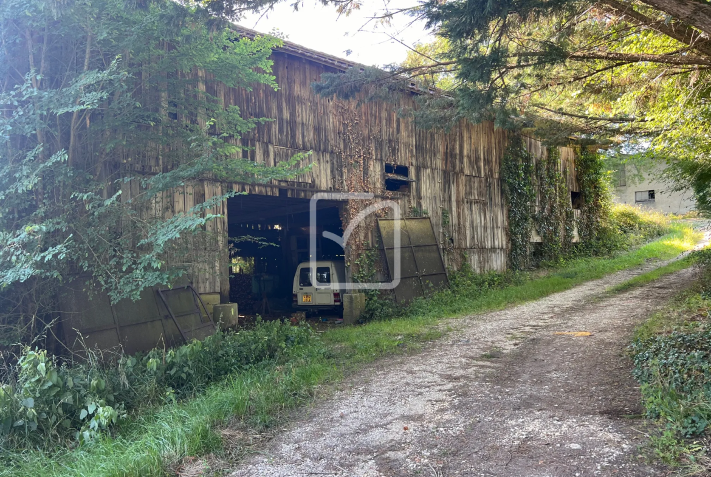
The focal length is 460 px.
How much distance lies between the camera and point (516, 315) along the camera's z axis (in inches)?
375

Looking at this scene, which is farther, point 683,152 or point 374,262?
point 374,262

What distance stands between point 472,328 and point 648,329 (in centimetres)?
287

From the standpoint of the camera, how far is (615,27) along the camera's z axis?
7.20 meters

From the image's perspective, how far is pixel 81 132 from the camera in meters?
6.54

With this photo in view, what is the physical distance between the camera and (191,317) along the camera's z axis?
7.86 m

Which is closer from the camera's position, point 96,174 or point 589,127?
point 96,174

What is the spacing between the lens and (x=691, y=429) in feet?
11.2

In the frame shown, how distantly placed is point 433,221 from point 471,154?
2918mm

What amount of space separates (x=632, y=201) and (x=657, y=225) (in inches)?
528

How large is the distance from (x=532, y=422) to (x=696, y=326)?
3.42 m

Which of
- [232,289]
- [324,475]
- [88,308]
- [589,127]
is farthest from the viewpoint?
[232,289]

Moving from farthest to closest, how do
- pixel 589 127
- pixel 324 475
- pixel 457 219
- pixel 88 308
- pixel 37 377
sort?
pixel 457 219, pixel 589 127, pixel 88 308, pixel 37 377, pixel 324 475

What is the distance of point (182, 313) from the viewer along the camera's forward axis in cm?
776

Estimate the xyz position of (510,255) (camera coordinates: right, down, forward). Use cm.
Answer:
(529, 58, 1575)

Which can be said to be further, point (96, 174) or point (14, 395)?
point (96, 174)

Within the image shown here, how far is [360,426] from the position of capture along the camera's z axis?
4320 millimetres

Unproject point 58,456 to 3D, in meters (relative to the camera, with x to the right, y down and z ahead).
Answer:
(-2.86, 2.10, 4.45)

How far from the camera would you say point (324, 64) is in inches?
434

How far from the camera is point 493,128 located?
51.1 ft

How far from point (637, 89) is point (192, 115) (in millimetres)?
7989

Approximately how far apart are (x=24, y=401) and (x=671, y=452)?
18.7ft

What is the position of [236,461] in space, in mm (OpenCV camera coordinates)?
(-1003, 1873, 3881)
